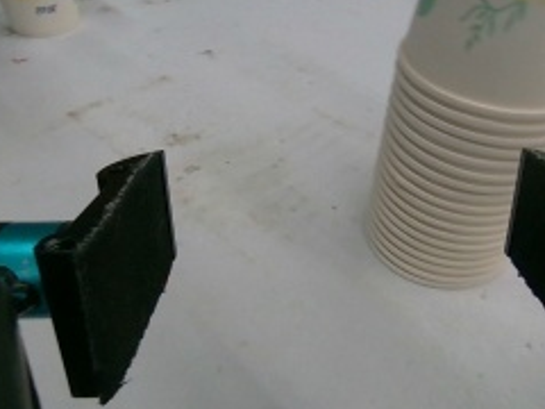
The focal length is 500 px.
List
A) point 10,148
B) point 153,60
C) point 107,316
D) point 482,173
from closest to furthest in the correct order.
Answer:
1. point 107,316
2. point 482,173
3. point 10,148
4. point 153,60

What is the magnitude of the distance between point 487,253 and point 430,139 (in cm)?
6.3

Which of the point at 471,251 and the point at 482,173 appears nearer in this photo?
the point at 482,173

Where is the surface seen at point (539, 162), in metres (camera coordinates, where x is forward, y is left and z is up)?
(0.097, -0.054, 0.009)

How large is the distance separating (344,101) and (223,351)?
20.2cm

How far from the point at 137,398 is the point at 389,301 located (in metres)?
0.109

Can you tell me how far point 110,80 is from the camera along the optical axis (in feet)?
1.158

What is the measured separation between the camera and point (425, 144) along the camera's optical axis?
18.0 centimetres

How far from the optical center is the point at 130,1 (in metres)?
0.460

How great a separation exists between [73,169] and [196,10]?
0.232m

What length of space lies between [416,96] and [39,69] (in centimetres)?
29.2

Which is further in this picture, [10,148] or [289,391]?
[10,148]

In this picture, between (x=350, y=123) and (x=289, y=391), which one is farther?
(x=350, y=123)

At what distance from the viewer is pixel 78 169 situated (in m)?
0.279

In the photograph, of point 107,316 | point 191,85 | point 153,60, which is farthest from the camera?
point 153,60

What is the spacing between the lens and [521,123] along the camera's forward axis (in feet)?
0.532

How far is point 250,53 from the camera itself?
0.387m

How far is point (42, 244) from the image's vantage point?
7.5cm

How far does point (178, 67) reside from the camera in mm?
368

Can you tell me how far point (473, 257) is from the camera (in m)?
0.206

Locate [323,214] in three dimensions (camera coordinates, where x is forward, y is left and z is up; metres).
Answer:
(0.254, -0.027, -0.005)

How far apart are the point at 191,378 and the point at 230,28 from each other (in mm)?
318

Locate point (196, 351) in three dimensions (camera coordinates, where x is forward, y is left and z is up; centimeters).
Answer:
(19.7, 3.0, -5.8)
